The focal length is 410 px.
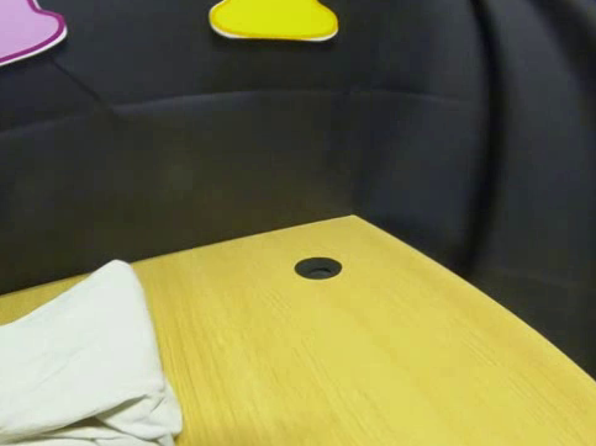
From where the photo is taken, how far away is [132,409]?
21.3 centimetres

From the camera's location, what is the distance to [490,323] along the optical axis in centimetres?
34.7

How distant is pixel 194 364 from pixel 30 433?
0.515 feet

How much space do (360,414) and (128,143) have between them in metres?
0.38

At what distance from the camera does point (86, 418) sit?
0.682 feet

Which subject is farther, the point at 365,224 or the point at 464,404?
the point at 365,224

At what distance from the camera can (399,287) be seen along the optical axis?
1.373 ft

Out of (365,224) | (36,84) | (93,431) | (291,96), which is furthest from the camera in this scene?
(365,224)

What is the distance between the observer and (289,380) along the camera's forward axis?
11.42 inches

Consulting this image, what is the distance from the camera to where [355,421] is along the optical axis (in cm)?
24.5

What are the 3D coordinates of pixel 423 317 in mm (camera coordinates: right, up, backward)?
(127, -93, -365)

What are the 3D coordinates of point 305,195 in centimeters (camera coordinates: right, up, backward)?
(1.2, 4.5, -56.7)

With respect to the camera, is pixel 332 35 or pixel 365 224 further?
pixel 365 224

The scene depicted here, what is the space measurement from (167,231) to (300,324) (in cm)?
23.8

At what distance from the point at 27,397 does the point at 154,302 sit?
8.24 inches

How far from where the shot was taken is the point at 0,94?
312 millimetres

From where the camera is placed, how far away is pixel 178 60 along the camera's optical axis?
0.40 m

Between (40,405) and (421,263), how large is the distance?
434 mm

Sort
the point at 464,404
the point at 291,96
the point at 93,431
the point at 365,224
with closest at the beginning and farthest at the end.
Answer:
the point at 93,431 < the point at 464,404 < the point at 291,96 < the point at 365,224

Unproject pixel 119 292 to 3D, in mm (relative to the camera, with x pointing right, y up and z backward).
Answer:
(-171, -74, -347)

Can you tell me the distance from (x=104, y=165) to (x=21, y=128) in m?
0.11

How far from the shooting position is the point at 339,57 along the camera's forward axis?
1.616 ft

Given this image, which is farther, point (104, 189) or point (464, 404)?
point (104, 189)
